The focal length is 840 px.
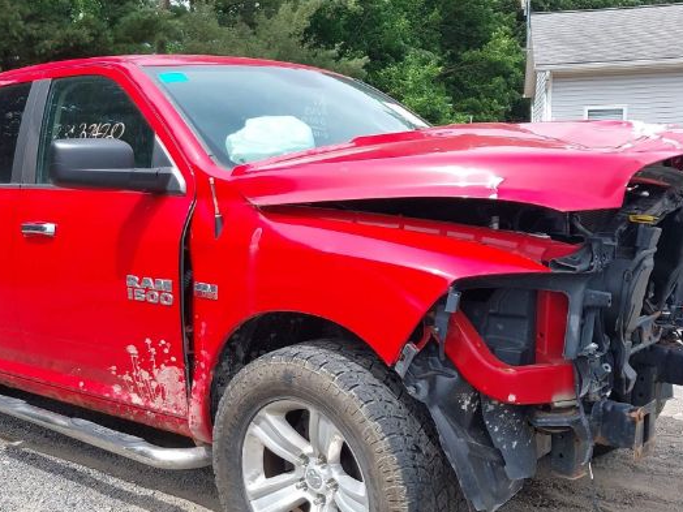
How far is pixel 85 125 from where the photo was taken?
3.77 m

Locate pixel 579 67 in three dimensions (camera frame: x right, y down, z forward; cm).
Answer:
(493, -392, 1829)

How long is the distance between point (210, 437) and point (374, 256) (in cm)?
110

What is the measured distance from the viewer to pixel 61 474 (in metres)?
4.18

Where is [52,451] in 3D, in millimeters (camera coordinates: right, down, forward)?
(-1614, 1093, 4521)

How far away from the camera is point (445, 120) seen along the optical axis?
1123 inches

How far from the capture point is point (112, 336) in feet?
11.3

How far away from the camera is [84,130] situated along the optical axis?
148 inches

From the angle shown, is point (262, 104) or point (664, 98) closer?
point (262, 104)

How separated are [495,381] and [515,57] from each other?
31780mm

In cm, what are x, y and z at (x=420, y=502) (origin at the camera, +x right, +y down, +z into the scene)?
(25, 78, 264)

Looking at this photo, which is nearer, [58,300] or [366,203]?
[366,203]

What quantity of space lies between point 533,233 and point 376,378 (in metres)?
0.68

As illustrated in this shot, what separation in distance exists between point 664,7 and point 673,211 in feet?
68.1

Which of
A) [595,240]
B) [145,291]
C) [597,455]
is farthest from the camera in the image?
[597,455]

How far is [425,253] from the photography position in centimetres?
264

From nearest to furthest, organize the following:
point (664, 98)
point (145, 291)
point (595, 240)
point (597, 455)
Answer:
point (595, 240) < point (145, 291) < point (597, 455) < point (664, 98)

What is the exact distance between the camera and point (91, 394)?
11.9 ft

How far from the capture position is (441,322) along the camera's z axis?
257 cm

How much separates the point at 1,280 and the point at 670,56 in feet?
55.2

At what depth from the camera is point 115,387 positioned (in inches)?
138

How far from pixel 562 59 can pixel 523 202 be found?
17.1m
